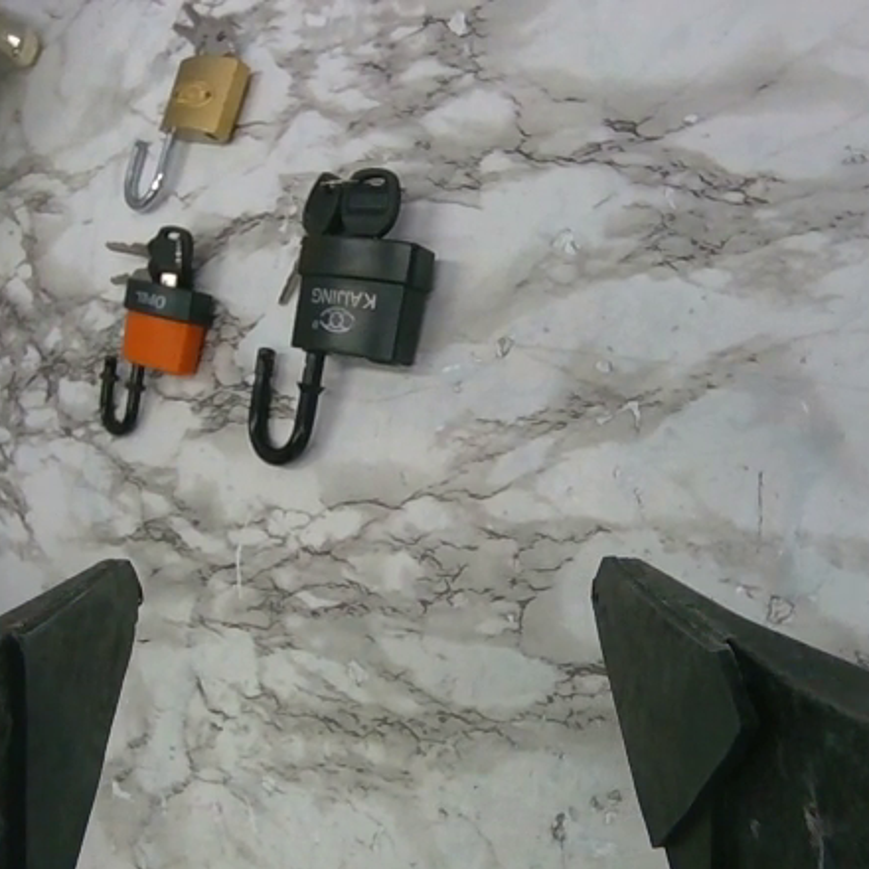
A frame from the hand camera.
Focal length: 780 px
Prompt: Which side of the fingers is the brass padlock at pixel 210,87 on, and how far over?
(A) right by 9 centimeters (B) left by 9 centimeters
Response: (B)

Prompt: how far do I still have to push forward to be even with the brass padlock at pixel 210,87
(A) 50 centimeters (B) 21 centimeters (C) 13 centimeters (D) 32 centimeters
Response: (D)

Prompt: Compute the distance along the gripper's forward axis from the finger tips to the black KAIJING padlock at pixel 364,281.
(A) 18 centimeters (B) 25 centimeters
Response: (A)

